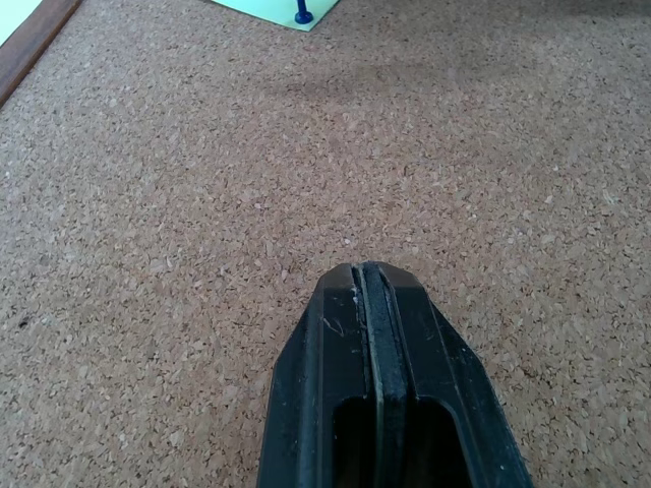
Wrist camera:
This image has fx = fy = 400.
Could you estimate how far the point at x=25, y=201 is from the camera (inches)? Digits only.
5.2

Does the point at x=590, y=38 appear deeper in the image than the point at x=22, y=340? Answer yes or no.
Yes

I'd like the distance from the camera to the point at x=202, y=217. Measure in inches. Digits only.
4.8

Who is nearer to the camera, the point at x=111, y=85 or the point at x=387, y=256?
point at x=387, y=256

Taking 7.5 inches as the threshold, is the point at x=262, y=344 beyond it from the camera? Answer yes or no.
No

